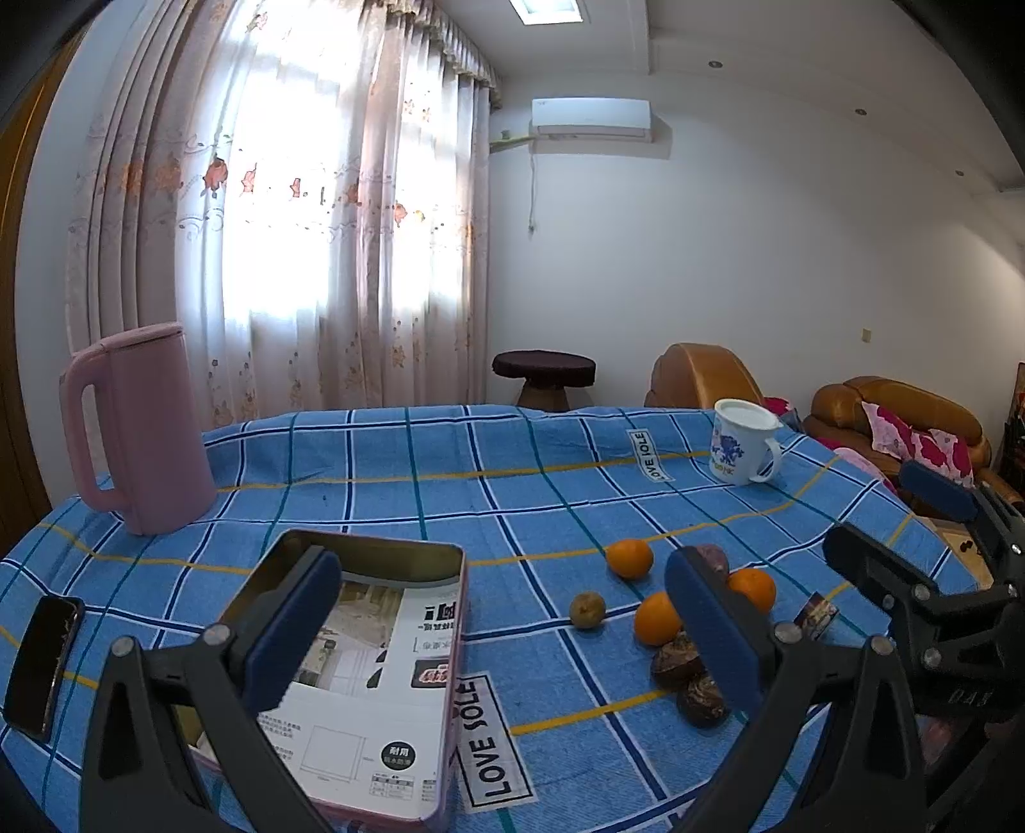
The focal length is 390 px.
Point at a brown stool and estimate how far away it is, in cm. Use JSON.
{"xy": [543, 379], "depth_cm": 216.3}
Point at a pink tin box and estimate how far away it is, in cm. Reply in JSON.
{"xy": [414, 716], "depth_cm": 18.2}
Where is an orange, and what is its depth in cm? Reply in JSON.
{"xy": [657, 619], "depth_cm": 23.0}
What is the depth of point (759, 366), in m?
2.219
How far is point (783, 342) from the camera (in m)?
2.106
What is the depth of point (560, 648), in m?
0.240
